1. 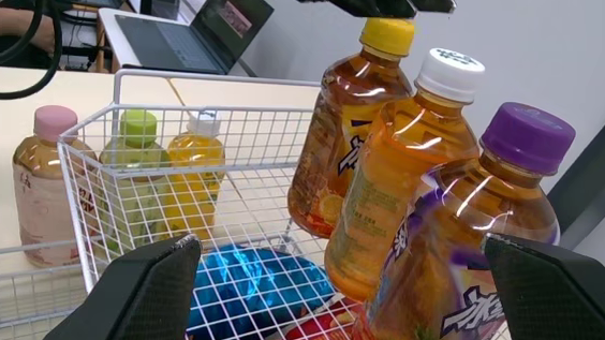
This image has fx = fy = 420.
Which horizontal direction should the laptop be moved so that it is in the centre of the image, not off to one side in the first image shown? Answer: right
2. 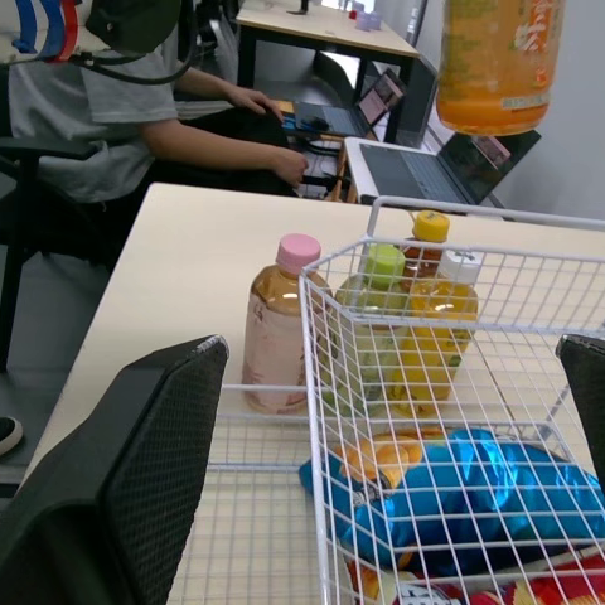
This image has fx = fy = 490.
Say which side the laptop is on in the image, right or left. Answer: right
